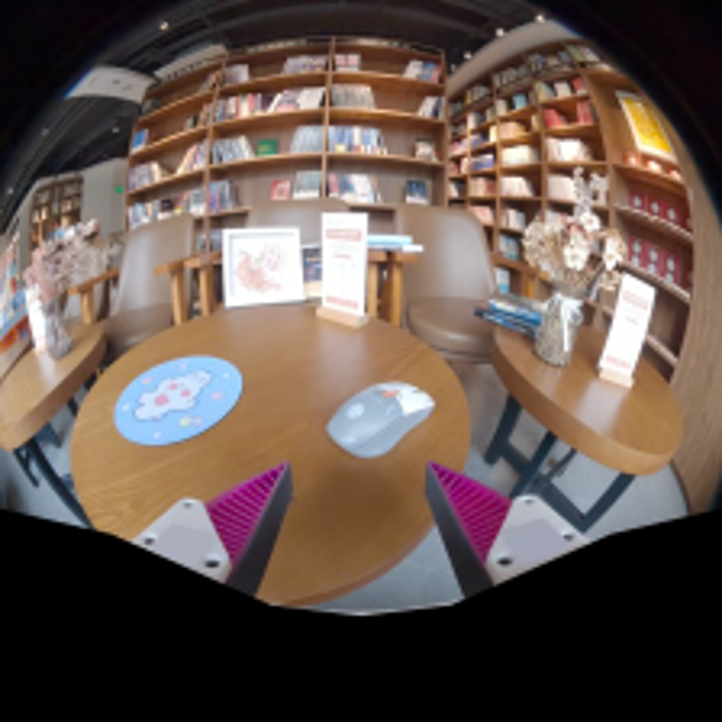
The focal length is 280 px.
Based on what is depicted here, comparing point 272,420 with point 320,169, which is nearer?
point 272,420

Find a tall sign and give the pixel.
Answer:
[626, 323]

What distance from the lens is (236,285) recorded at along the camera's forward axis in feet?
2.891

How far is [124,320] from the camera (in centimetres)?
82.9

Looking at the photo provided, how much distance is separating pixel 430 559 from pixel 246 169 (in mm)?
2538

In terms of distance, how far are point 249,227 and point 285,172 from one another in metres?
1.183

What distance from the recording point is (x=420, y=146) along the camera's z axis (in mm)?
1601

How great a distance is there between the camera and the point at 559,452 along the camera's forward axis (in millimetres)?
906

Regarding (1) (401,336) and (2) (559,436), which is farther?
(1) (401,336)

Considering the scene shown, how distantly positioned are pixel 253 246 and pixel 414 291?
654mm

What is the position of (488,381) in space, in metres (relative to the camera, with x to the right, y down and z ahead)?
(0.711, 0.124, 1.466)

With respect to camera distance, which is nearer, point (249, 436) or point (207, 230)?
point (249, 436)

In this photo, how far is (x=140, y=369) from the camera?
0.366 metres

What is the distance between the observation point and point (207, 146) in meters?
1.320

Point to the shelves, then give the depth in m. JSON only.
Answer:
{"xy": [307, 130], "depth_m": 1.423}

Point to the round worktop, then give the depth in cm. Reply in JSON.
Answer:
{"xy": [275, 452], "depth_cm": 26.1}

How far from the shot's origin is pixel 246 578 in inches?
2.62

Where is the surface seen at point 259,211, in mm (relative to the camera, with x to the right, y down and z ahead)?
(-432, -632, 1024)

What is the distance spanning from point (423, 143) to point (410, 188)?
403mm

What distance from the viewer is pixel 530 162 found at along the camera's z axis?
174.7cm
